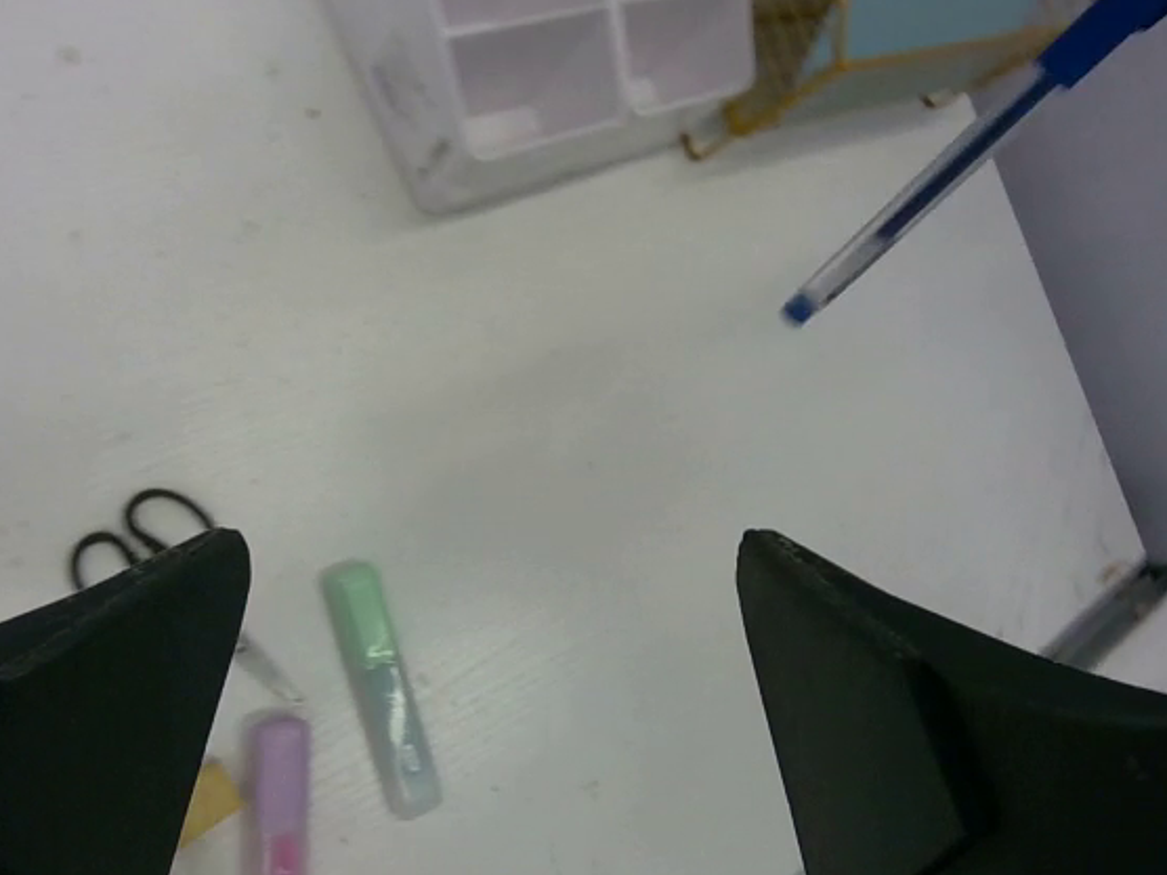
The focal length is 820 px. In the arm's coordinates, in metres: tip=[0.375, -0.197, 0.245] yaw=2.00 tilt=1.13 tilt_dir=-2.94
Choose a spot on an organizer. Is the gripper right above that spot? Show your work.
Organizer: pixel (538, 47)
Spot straight below the gripper: (269, 588)
Gap right in the picture ≈ 0.099 m
Gap up in the picture ≈ 0.257 m
Picture right, in the arm's axes = (cos(yaw), sin(yaw)) = (cos(2.00), sin(2.00)) = (-0.416, 0.909)
Picture up, in the arm's axes = (-sin(yaw), cos(yaw)) = (-0.909, -0.416)
Move = gap right × picture right + gap up × picture up = 0.099 × (-0.416, 0.909) + 0.257 × (-0.909, -0.416) = (-0.275, -0.017) m
Target = tip + move = (0.375, -0.197) + (-0.275, -0.017) = (0.100, -0.214) m
Length of the move = √((-0.275)² + (-0.017)²) = 0.276 m
Lined up (within 0.02 m)? 0.276 ≥ 0.02, so no
